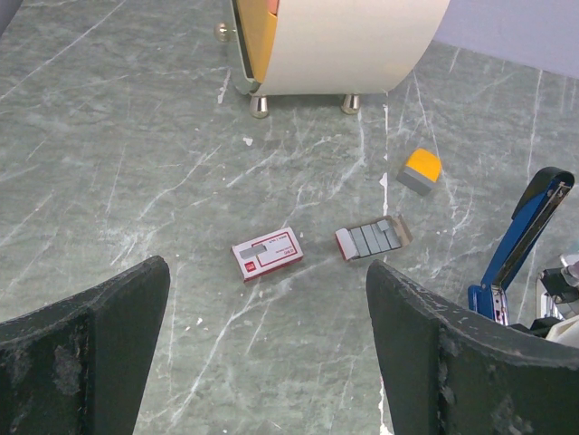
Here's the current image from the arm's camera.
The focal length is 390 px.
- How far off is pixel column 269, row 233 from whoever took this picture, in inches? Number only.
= 17.2
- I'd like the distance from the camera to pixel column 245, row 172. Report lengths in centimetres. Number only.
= 46.2
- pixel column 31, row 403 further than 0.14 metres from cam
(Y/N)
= N
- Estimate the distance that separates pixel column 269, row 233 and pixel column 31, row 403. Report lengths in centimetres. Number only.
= 37.2
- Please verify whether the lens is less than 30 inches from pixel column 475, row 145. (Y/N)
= Y
